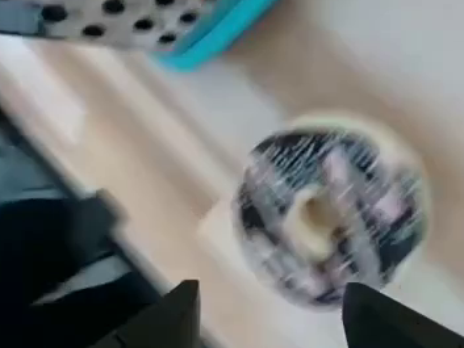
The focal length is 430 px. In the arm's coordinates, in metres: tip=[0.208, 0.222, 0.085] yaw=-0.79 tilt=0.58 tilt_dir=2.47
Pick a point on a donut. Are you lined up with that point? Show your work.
Donut: pixel (327, 212)
Spot straight below the gripper: (362, 212)
Error right in the picture ≈ -0.013 m
Error up in the picture ≈ -0.002 m
Picture right, in the arm's axes = (cos(yaw), sin(yaw)) = (cos(-0.79), sin(-0.79)) = (0.704, -0.710)
Picture up, in the arm's axes = (-sin(yaw), cos(yaw)) = (0.710, 0.704)
Move = error right * picture right + error up * picture up = -0.013 * (0.704, -0.710) + (-0.002) * (0.710, 0.704) = (-0.011, 0.008) m
Target = tip + move = (0.208, 0.222) + (-0.011, 0.008) = (0.197, 0.230) m
Distance to move = sqrt((-0.011)^2 + 0.008^2) = 0.014 m
Lined up (within 0.02 m)? 0.014 < 0.02, so yes
